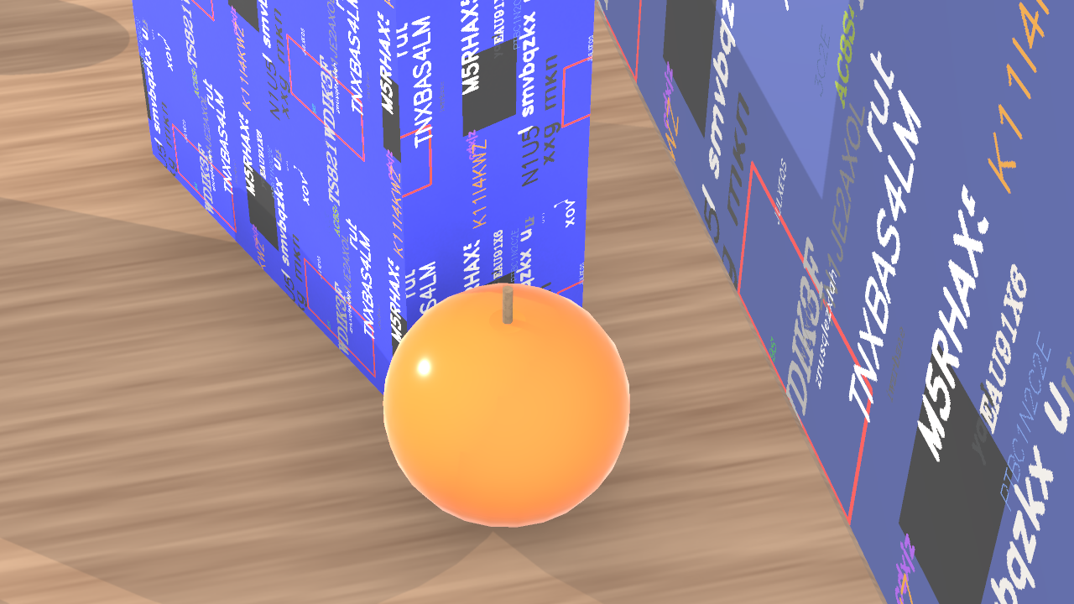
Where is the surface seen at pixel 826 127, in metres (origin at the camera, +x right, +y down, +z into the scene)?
(0.089, -0.054, 0.650)

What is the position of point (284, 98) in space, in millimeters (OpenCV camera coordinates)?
(-65, -52, 539)

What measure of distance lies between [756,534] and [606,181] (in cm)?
14.5

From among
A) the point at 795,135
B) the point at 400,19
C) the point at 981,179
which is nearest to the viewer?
the point at 400,19

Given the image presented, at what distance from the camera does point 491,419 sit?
19.41 inches

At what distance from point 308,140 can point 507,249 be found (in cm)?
5.8

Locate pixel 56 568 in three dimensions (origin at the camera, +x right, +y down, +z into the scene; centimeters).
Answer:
(-11.8, 6.6, 51.8)

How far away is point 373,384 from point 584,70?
108mm

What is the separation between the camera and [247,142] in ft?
1.879

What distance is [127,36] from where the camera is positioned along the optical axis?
0.687m

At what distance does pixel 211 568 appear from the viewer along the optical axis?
0.519 metres

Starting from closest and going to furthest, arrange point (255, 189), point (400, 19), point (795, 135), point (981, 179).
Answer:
point (400, 19)
point (981, 179)
point (255, 189)
point (795, 135)

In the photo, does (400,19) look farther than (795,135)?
No

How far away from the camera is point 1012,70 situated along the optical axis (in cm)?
51.3

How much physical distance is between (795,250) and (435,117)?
0.760ft

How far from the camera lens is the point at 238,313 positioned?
58.8 centimetres

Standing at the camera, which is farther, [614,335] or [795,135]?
[795,135]

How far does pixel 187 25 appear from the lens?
0.575 m

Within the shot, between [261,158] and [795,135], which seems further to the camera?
[795,135]

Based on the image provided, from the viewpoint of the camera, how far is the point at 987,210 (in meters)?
0.540

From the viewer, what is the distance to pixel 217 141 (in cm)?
59.1

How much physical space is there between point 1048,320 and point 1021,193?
0.032m

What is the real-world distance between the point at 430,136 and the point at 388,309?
0.194ft
